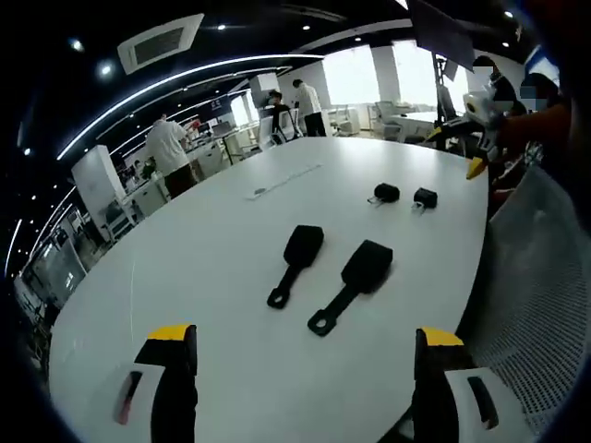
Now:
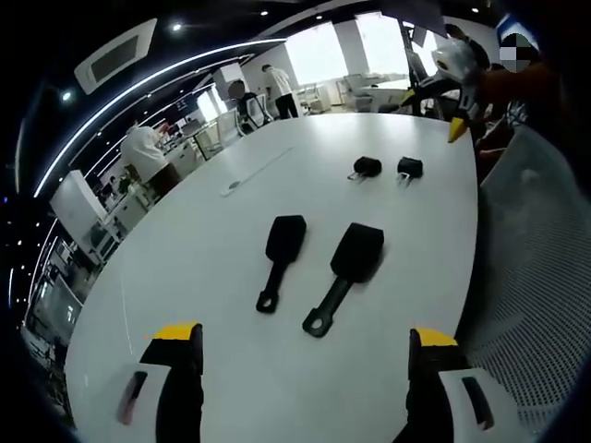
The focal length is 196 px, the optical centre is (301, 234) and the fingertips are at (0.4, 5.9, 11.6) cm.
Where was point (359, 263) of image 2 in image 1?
[367, 276]
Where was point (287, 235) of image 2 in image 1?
[305, 243]
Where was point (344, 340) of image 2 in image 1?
[347, 341]
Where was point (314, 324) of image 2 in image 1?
[318, 323]
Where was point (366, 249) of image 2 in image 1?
[375, 265]
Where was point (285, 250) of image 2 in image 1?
[302, 256]
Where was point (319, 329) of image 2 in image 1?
[323, 328]
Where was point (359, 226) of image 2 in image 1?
[372, 243]
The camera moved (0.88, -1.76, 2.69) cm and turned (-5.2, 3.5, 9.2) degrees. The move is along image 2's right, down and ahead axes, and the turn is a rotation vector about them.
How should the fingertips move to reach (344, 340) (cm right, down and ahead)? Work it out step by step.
In image 1: (347, 341)
Lens distortion: large, but it has little effect on this depth
Without the rotation = (347, 341) rotated by (5.2, -3.5, -9.2) degrees = (347, 311)
Disparity in y = 311 - 340 = -29 px
Pixels from centre = 311 - 234 = 77 px
Depth = (focal length × move down - pixels from centre × move ahead) / disparity = (196 × (-1.76) - 77 × 2.69) / (-29) = (-344.96 - 207.13) / (-29) = -552.09 / (-29) = 19.0 cm
Right of the camera ≈ 4.8 cm
Down from the camera ≈ 11.6 cm
Offset = (right, down, depth) - fingertips = (4.8, 11.6, 19.0) - (0.4, 5.9, 11.6) = (4.4, 5.7, 7.4) cm
Would the fingertips close on that exact spot? no
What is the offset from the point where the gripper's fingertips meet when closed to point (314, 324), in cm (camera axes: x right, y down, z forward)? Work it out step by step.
In image 1: (318, 323)
Lens distortion: small
Without the rotation = (318, 323) rotated by (5.2, -3.5, -9.2) degrees = (318, 299)
Disparity in y = 299 - 324 = -25 px
Pixels from centre = 299 - 234 = 65 px
Depth = (focal length × move down - pixels from centre × move ahead) / disparity = (196 × (-1.76) - 65 × 2.69) / (-25) = (-344.96 - 174.85) / (-25) = -519.81 / (-25) = 20.8 cm
Right of the camera ≈ 1.5 cm
Down from the camera ≈ 10.3 cm
Offset = (right, down, depth) - fingertips = (1.5, 10.3, 20.8) - (0.4, 5.9, 11.6) = (1.1, 4.4, 9.2) cm
Would the fingertips close on that exact spot? no
